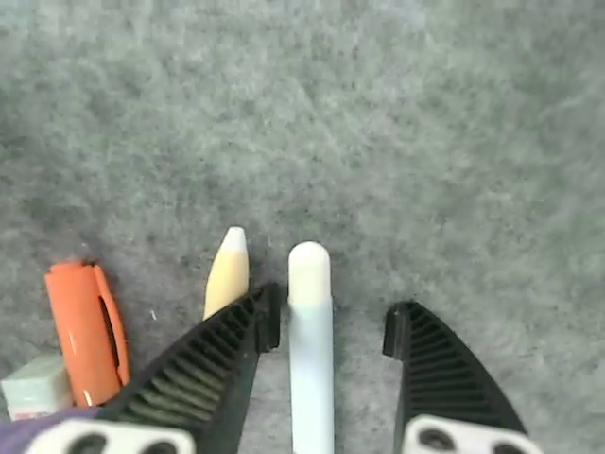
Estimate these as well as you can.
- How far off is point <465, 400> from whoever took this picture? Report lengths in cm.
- About 8.8 cm
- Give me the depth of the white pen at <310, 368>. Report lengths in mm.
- About 127 mm
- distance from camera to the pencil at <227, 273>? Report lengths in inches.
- About 4.8 in
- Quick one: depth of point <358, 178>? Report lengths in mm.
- About 121 mm
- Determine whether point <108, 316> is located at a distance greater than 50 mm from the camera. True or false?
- True
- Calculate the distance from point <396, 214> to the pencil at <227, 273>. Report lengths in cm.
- About 5.1 cm
